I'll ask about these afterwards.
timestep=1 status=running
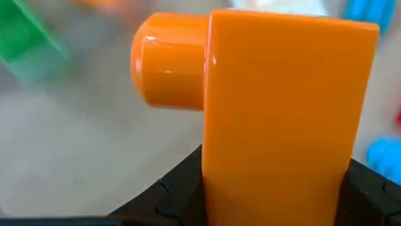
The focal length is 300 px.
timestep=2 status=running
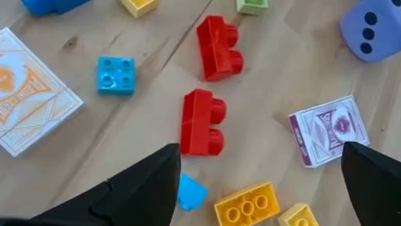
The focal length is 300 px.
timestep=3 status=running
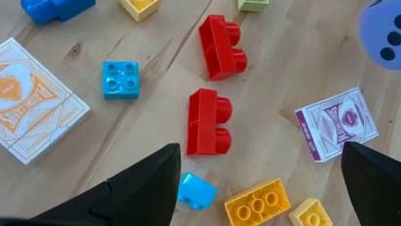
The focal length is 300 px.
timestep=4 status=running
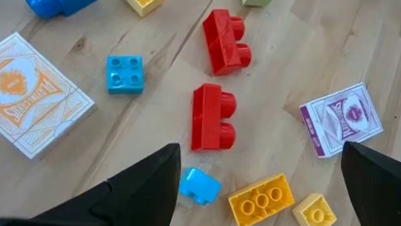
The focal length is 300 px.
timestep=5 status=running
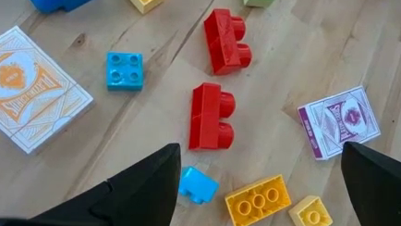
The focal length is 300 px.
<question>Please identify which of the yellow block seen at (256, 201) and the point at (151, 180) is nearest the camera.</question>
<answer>the point at (151, 180)</answer>
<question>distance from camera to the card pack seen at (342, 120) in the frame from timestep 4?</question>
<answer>33.3 cm</answer>
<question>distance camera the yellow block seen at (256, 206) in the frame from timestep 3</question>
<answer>29.3 cm</answer>
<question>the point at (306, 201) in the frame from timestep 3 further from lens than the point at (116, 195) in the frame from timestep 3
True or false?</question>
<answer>true</answer>
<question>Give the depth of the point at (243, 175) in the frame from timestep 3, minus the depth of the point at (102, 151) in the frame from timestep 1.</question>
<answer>6.8 cm</answer>
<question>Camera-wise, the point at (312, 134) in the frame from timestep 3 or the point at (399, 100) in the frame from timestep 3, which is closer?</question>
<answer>the point at (312, 134) in the frame from timestep 3</answer>
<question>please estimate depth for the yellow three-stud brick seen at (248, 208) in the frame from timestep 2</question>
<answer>29.7 cm</answer>
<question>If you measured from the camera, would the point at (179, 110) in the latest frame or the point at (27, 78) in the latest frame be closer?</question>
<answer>the point at (27, 78) in the latest frame</answer>
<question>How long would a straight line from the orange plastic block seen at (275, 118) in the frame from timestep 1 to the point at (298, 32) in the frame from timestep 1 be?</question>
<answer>2.1 cm</answer>
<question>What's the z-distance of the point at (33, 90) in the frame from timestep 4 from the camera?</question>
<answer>26.8 cm</answer>
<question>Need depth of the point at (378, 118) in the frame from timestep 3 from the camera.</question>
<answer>37.5 cm</answer>
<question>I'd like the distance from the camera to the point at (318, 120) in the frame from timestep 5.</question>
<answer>32.8 cm</answer>
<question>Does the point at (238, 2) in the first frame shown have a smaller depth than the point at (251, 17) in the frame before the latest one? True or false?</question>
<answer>true</answer>
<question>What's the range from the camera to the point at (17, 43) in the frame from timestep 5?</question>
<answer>27.0 cm</answer>
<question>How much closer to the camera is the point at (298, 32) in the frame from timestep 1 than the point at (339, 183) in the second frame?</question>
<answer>28.5 cm</answer>
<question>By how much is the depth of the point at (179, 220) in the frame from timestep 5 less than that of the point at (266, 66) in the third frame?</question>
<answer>5.9 cm</answer>
